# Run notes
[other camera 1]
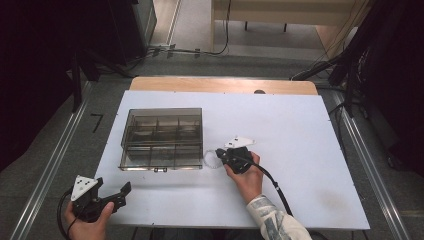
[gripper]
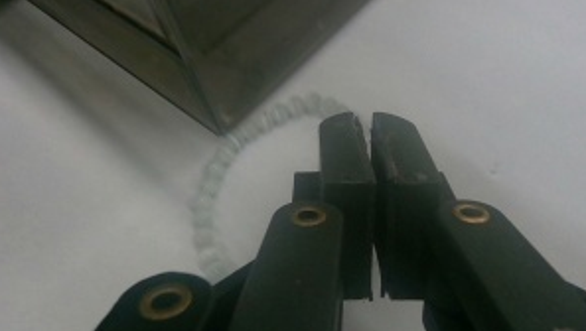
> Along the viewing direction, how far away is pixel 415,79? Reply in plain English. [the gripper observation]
The z-distance from the camera to pixel 415,79 is 14.4cm.
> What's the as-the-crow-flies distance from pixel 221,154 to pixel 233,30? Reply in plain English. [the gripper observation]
Pixel 233,30 lies at a distance from pixel 221,154 of about 3.9cm.
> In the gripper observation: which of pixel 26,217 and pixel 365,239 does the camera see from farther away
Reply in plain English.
Of pixel 26,217 and pixel 365,239, the one farther from the camera is pixel 26,217.
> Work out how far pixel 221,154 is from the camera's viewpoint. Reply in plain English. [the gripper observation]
The estimated depth of pixel 221,154 from the camera is 13.7cm.
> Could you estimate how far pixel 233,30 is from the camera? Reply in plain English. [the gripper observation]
The camera is separated from pixel 233,30 by 11.8cm.
